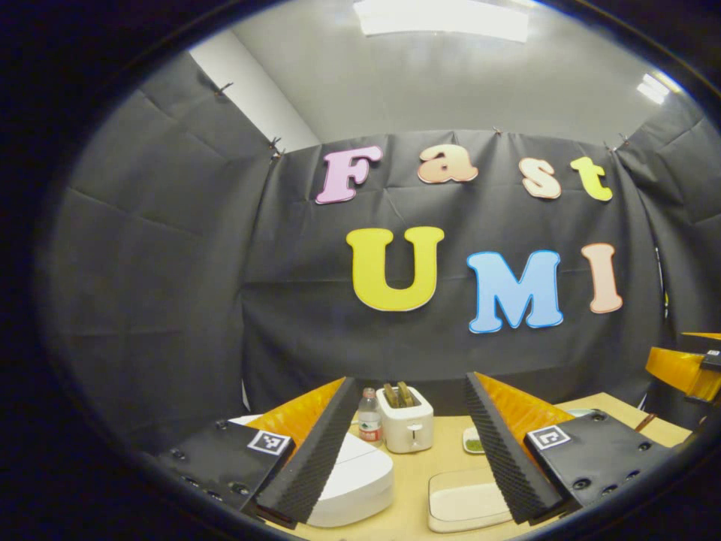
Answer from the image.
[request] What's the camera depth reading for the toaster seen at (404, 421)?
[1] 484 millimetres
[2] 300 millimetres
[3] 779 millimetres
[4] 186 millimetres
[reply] [1] 484 millimetres
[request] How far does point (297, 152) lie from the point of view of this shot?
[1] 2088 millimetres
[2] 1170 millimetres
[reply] [2] 1170 millimetres
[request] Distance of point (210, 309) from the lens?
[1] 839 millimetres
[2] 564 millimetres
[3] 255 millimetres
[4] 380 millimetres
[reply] [1] 839 millimetres
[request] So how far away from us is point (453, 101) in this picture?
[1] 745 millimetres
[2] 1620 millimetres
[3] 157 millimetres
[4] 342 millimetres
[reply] [2] 1620 millimetres
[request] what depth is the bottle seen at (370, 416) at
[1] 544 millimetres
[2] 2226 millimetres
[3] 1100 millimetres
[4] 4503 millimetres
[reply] [1] 544 millimetres
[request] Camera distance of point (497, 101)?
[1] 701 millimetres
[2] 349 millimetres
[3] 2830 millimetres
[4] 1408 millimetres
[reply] [4] 1408 millimetres
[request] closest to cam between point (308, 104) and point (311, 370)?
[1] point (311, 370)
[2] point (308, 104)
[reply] [1] point (311, 370)
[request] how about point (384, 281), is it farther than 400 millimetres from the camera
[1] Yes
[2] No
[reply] [1] Yes
